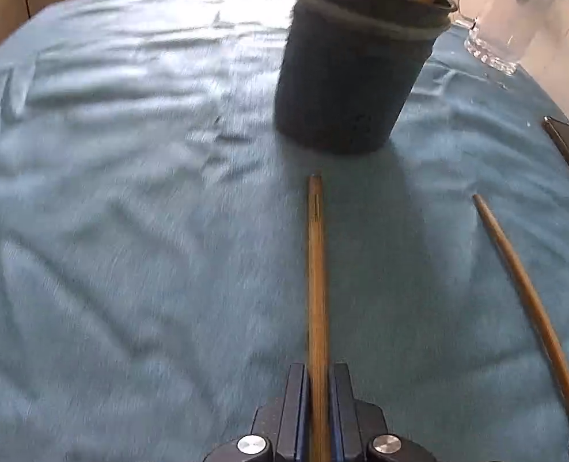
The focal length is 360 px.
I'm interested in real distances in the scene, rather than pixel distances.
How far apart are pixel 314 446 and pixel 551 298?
0.163m

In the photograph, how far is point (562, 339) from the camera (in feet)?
0.482

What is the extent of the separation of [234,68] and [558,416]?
0.306 meters

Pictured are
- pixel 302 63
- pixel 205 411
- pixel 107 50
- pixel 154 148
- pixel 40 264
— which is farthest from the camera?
pixel 107 50

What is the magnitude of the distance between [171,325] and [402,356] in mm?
95

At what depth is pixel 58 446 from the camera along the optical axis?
9.5cm

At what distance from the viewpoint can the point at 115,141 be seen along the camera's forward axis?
0.623ft

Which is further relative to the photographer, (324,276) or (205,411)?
(324,276)

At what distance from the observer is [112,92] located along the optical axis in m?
0.220

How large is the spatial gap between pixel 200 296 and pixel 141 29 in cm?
29.7

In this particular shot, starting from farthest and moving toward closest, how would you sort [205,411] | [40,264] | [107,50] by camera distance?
[107,50] > [40,264] > [205,411]

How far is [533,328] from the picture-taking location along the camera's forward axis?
149 millimetres

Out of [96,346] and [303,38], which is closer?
[96,346]

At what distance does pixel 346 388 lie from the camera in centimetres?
9.9

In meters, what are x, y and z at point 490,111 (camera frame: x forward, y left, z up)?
(0.278, -0.186, 0.119)

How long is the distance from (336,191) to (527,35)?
1.312 ft

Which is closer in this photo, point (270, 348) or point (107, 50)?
point (270, 348)

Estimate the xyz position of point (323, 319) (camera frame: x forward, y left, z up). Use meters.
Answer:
(0.138, -0.015, -0.035)

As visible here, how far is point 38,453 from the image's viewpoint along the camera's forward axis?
0.091 metres

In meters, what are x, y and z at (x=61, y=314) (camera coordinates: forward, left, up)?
(0.127, 0.096, -0.031)

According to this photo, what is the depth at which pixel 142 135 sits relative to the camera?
0.194m

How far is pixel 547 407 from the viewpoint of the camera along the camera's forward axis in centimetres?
12.2

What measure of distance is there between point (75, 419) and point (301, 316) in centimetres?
10.2
